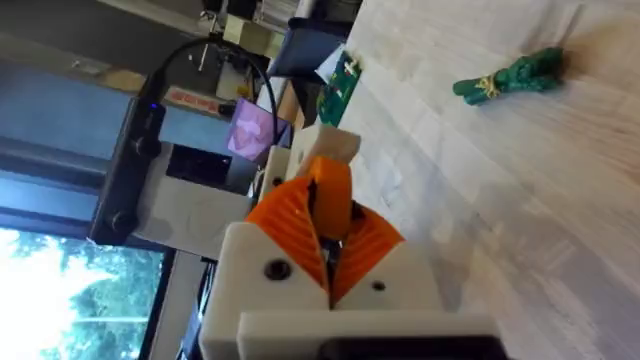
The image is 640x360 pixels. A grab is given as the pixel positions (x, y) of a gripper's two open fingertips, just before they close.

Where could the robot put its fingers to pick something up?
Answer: [[501, 116], [502, 60]]

